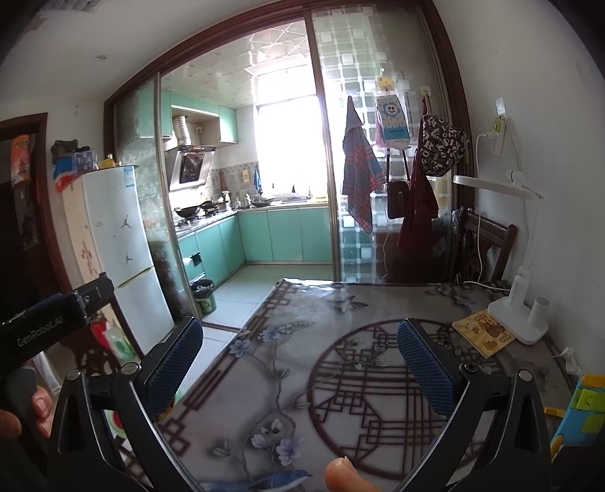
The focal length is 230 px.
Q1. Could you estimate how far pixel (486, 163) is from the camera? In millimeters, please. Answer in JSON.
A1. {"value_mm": 710}

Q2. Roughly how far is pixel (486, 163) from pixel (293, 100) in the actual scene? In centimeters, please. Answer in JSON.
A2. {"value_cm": 280.4}

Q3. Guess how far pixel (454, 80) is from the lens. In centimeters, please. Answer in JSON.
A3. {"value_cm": 73.4}

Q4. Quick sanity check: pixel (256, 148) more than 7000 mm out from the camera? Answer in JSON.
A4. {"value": false}

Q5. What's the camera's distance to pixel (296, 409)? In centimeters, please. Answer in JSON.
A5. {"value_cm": 35.0}

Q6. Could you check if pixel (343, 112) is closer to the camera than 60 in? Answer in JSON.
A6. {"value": true}

